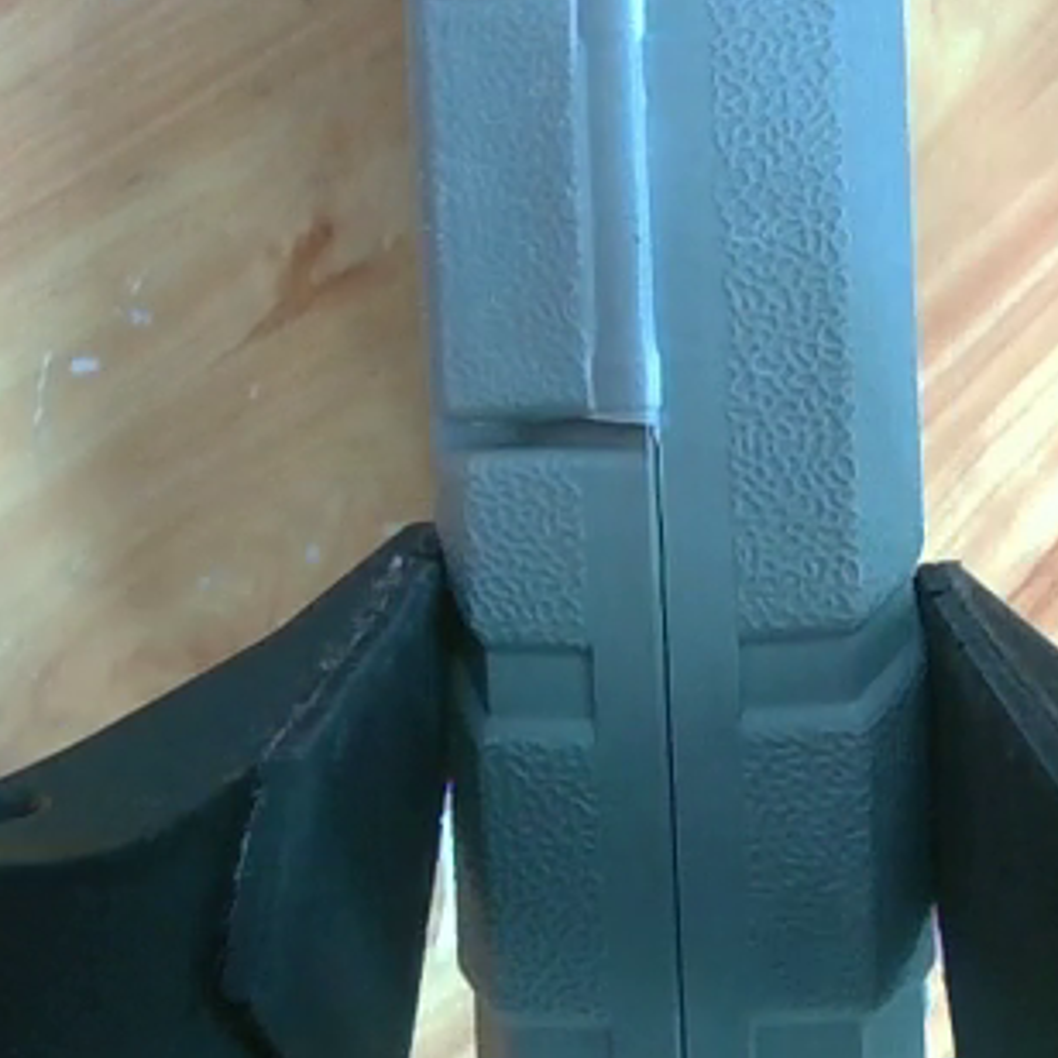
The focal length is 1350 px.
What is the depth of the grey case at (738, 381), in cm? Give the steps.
Actual span ≈ 4.5 cm
Edges: (429, 394), (913, 375)
Span in the image = sqrt((913 - 429)^2 + (394 - 375)^2) = 484 px
Distance from the camera = focal length * actual span / span in the image = 1350 * 4.5 / 484 = 12.6 cm
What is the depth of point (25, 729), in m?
0.198
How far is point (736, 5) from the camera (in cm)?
12.0
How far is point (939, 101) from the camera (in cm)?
27.7
